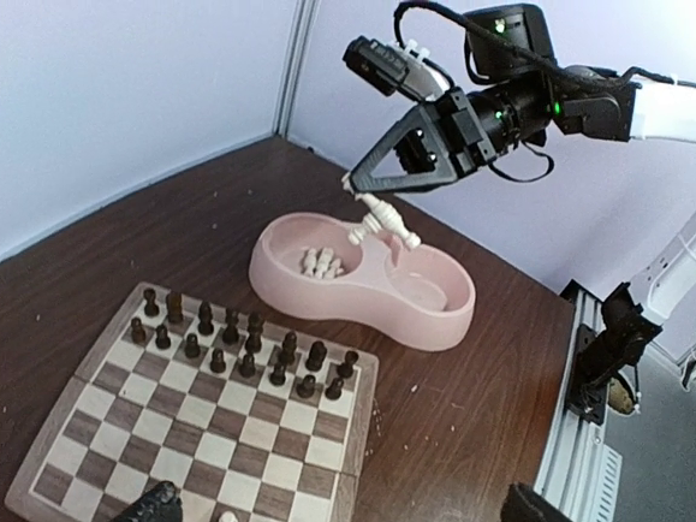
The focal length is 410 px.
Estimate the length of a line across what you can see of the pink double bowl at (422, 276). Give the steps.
True span ≈ 28.3 cm
Edge pixels: (254, 251), (473, 309)
Apparent span = √((473 - 254)² + (309 - 251)²) = 227 px
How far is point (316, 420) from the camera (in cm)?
37.1
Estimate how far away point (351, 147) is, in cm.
82.3
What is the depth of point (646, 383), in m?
0.554
